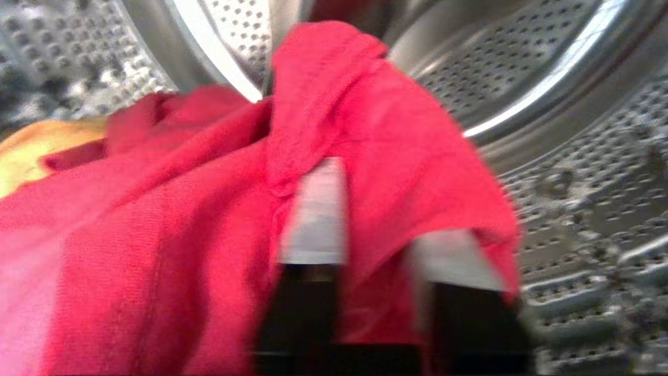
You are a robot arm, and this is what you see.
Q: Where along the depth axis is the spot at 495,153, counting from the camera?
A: 401 mm
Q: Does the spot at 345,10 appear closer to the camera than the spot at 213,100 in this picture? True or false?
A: false
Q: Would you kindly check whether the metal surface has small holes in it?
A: Yes, it does.
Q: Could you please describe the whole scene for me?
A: The view is inside a shiny, perforated metal drum, like that of a washing machine or dryer. Bright red and pinkish fabric fills much of the picture, with a bit of yellow fabric at the left. Two blurry gripper fingers with pale tips and dark bases reach in from the bottom.
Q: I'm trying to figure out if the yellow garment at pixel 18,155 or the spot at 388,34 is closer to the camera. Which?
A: the yellow garment at pixel 18,155
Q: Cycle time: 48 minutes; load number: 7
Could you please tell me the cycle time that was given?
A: 48 minutes.
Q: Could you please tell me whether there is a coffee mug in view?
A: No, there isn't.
